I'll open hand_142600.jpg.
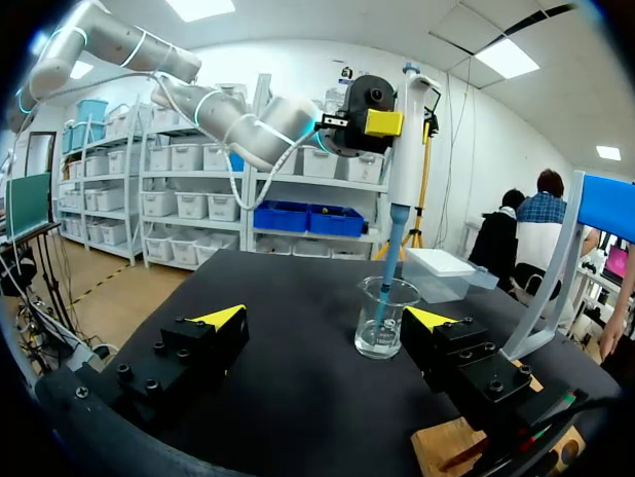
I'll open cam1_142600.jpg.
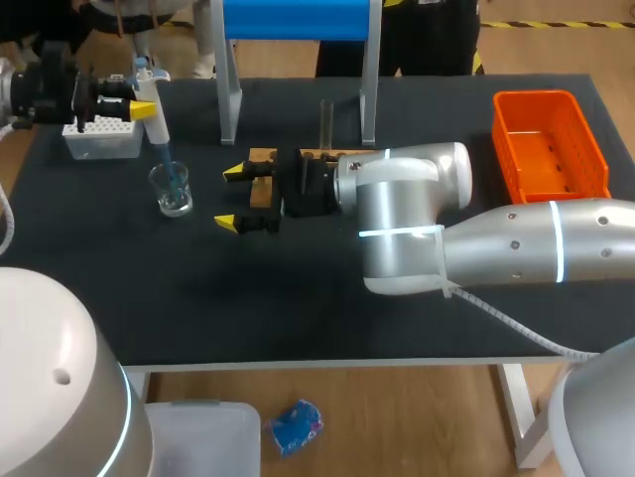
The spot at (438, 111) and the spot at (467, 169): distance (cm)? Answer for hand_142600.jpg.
79 centimetres.
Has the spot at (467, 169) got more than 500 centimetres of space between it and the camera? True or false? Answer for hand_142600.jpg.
False.
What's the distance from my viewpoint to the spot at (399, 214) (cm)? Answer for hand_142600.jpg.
18 centimetres.
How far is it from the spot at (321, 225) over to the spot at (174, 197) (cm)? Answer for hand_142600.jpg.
147 centimetres.
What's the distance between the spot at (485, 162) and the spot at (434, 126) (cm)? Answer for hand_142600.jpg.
134 centimetres.
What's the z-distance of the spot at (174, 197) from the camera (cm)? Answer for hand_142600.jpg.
176 centimetres.
